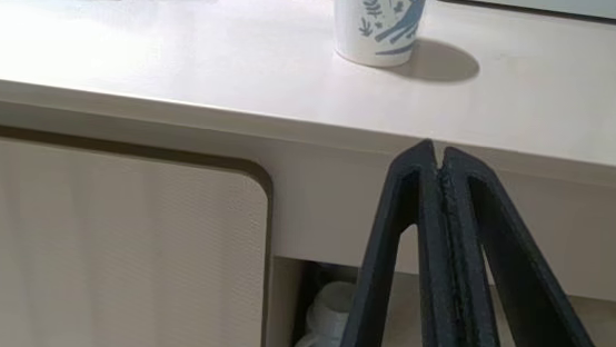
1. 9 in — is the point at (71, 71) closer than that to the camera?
No
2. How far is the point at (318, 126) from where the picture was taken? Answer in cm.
41.1 cm
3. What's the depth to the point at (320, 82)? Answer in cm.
45.3 cm
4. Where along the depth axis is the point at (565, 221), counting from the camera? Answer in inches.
16.7 in
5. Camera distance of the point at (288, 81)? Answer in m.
0.452 m
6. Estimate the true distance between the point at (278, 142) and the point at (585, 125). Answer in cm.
18.9 cm
